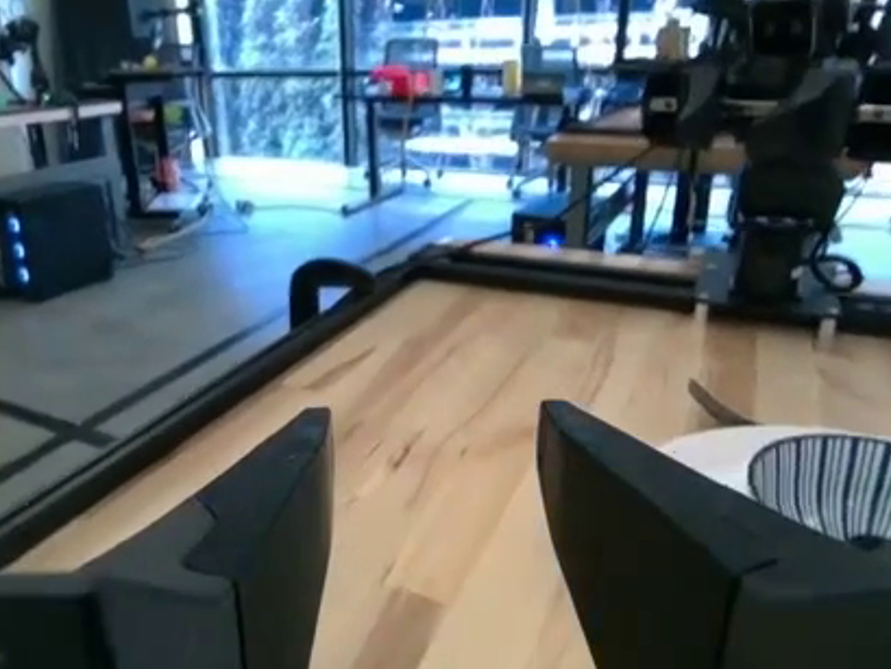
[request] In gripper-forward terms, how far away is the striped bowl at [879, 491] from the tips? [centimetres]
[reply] 20.7 centimetres
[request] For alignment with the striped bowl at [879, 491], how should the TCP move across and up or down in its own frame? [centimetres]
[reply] right 24.9 centimetres; down 15.0 centimetres
